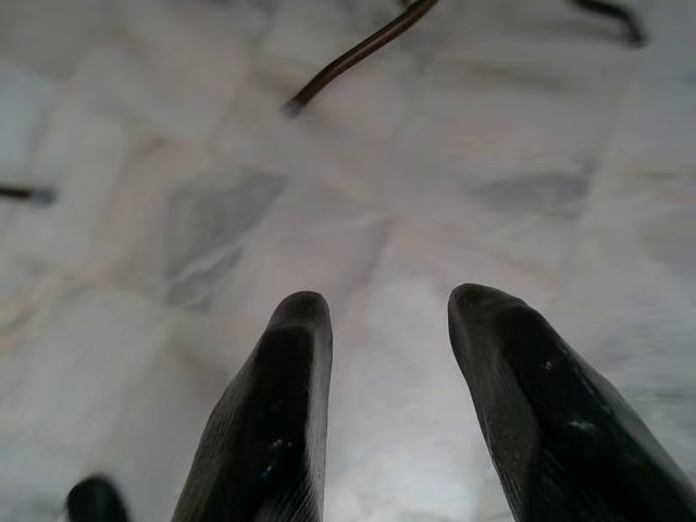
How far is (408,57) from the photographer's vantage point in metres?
0.845

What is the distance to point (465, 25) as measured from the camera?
2.820ft

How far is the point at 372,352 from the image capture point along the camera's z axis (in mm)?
658

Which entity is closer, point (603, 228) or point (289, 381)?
point (289, 381)

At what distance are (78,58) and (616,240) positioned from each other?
105.3 cm

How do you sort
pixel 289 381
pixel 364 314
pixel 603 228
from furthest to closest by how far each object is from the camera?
pixel 603 228
pixel 364 314
pixel 289 381

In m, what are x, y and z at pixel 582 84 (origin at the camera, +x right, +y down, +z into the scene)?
(0.451, -0.322, 0.841)

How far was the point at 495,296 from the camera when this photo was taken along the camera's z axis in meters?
0.086

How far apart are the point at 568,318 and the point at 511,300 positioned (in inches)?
29.58

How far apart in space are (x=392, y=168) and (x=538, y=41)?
393 mm

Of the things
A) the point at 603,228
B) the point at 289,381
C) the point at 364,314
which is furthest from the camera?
the point at 603,228

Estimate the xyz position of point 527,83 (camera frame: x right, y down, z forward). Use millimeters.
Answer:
(346, -324, 840)

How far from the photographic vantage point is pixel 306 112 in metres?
0.812

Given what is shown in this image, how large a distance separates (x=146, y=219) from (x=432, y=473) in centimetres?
61.3

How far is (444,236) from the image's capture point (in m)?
0.762

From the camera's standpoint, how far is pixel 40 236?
76.3 cm

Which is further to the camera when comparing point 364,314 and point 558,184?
point 558,184

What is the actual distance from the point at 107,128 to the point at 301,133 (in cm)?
35.6

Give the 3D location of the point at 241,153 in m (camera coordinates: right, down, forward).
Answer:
(-0.188, -0.177, 0.790)

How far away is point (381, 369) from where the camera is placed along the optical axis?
652 millimetres

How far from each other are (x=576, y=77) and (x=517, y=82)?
4.61 inches

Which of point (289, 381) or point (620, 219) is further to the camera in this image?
point (620, 219)

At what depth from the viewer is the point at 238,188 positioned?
0.772 m
